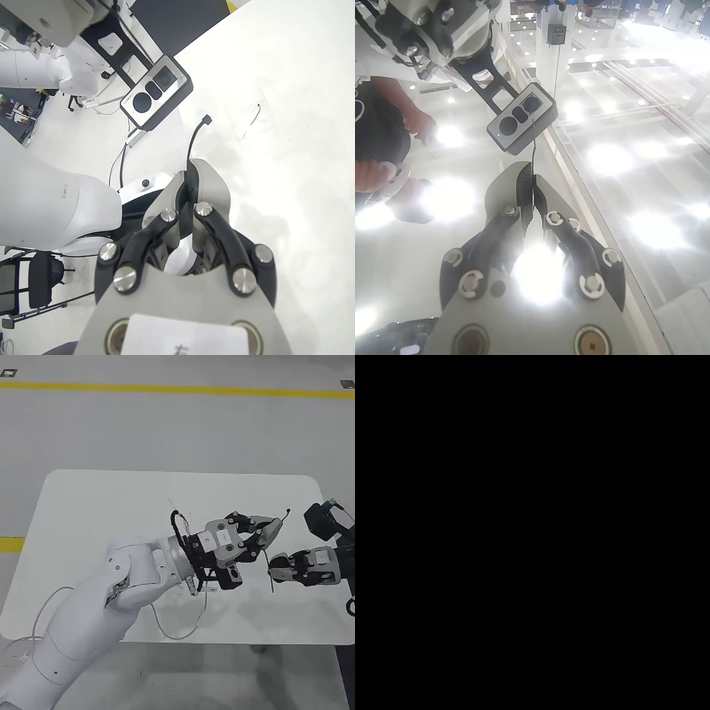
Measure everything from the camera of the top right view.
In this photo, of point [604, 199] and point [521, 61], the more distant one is point [521, 61].
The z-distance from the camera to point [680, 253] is 3.4 m.
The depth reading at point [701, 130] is 4.1 m.
